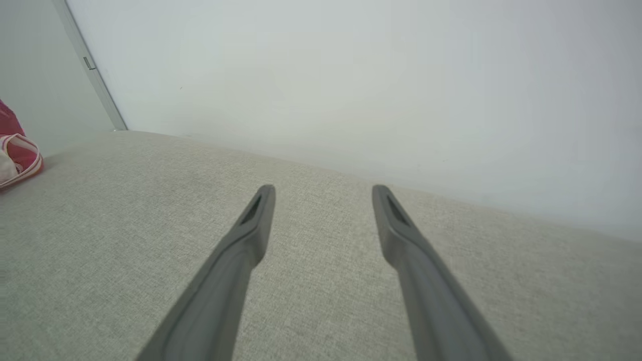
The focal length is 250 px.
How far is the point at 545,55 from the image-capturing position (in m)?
0.311

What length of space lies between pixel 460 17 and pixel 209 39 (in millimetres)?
463

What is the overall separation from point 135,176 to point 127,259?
168 mm

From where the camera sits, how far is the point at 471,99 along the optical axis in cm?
37.4

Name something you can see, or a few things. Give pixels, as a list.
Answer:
- garment (18, 156)

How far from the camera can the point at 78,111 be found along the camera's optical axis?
70.3 centimetres

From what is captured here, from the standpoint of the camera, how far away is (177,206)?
0.282m

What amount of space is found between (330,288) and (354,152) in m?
0.346

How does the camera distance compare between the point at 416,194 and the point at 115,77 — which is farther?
the point at 115,77

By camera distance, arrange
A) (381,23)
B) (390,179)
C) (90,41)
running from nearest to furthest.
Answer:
(381,23), (390,179), (90,41)

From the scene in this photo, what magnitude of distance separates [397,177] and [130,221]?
0.435 metres

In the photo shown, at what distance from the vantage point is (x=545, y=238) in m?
0.246

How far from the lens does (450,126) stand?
406 mm

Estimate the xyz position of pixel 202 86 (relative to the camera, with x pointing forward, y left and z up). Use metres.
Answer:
(0.580, 0.280, 0.218)

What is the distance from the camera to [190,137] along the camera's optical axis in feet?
2.302

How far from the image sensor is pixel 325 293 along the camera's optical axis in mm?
191

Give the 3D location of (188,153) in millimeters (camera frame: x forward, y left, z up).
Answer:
(412, 222, 42)

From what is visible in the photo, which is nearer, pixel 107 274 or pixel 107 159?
pixel 107 274
